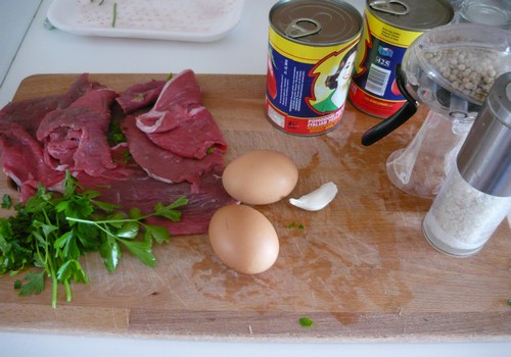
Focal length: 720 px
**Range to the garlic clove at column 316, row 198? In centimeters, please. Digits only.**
53.5

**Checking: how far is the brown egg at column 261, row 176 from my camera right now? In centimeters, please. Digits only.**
51.8

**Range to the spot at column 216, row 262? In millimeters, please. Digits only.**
509

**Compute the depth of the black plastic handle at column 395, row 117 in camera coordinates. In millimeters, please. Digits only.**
530

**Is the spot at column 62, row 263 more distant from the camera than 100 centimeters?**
No.

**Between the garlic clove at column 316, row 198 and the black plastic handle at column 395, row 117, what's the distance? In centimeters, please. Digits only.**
8.3

